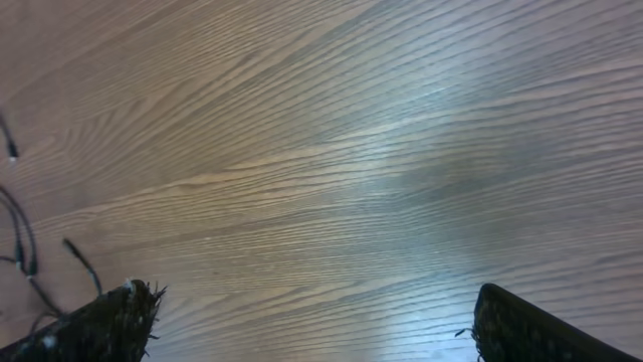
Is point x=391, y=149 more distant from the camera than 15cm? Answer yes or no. yes
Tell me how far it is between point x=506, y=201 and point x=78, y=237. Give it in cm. 60.7cm
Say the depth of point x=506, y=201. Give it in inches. 12.2in
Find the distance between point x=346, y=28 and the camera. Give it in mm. 335mm
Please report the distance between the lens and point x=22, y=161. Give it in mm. 537mm
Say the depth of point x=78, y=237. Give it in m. 0.519m
